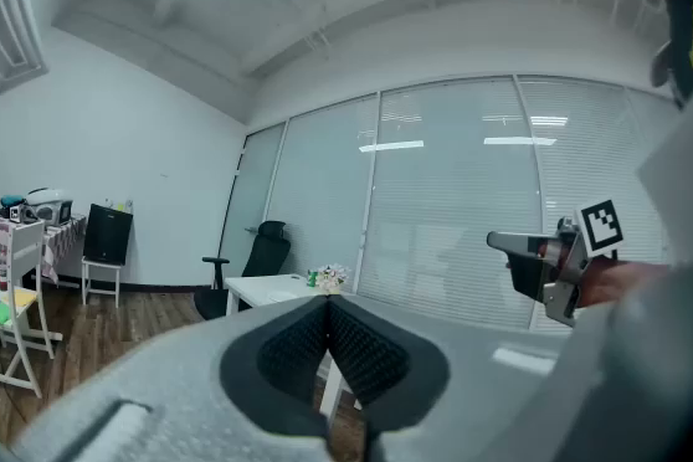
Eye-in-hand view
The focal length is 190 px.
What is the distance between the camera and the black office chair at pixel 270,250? Its depth is about 157.9 centimeters.
